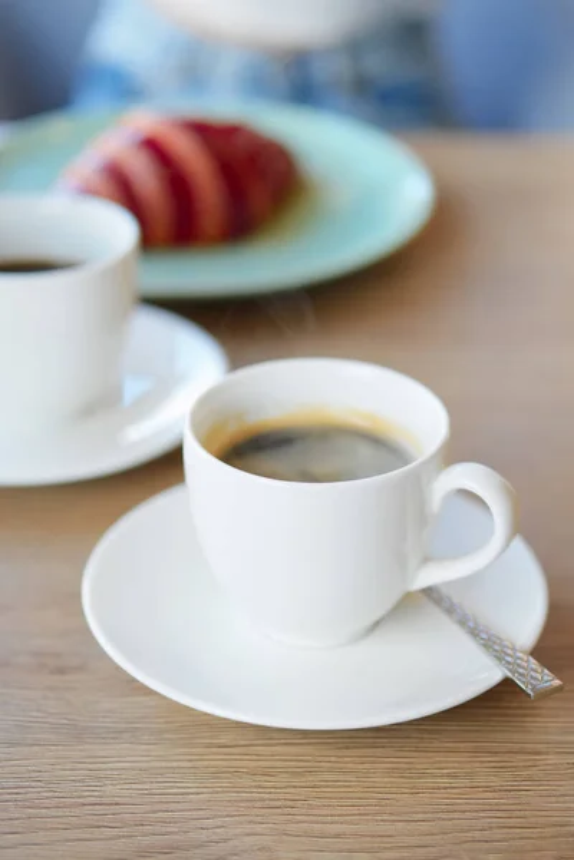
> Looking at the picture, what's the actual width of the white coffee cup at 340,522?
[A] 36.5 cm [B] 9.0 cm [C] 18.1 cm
B
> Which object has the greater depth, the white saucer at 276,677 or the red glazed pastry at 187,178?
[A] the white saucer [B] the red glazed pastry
B
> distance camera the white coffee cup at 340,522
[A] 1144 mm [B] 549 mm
B
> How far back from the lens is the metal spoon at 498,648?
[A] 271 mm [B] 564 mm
B
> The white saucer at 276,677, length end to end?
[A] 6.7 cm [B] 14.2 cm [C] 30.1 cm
B
